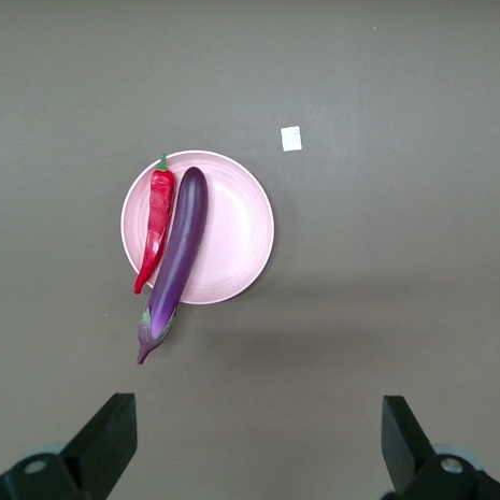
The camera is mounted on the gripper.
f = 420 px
To aim the arm at the red chili pepper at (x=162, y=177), jog it 14.4 cm to the left and 11.6 cm up.
Depth aside, aligning with the small white tag needs a move of 1.3 cm to the right and 17.5 cm up.
To point right at the purple eggplant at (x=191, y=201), I need to shift 10.5 cm to the left and 8.6 cm up.
In the wrist view, the vertical jog that puts the tool tip in line with the pink plate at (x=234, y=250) is 2.3 cm up.
The approach-axis offset between the TCP and the purple eggplant is 34.5 cm.
